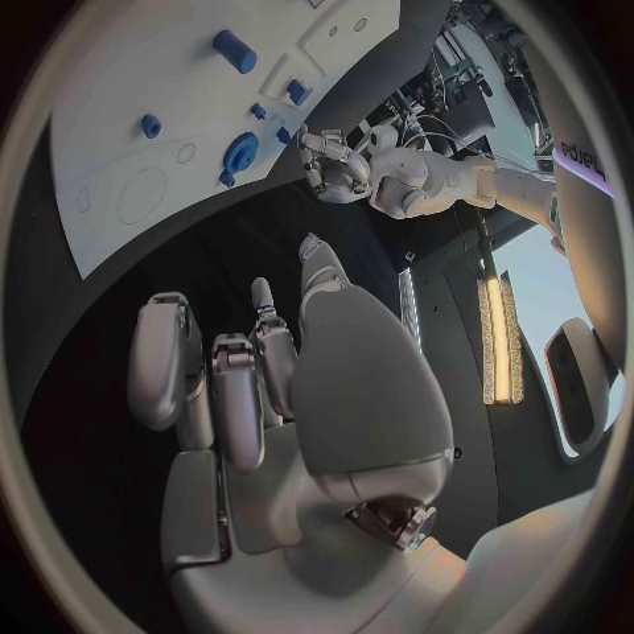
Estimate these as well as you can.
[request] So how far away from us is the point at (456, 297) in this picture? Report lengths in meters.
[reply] 1.59m.
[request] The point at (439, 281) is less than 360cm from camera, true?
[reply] Yes.
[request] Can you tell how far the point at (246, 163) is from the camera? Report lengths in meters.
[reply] 0.23m.
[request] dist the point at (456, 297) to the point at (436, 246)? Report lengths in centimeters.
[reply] 111cm.
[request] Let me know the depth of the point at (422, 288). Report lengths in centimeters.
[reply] 213cm.
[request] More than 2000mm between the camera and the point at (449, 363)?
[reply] No.
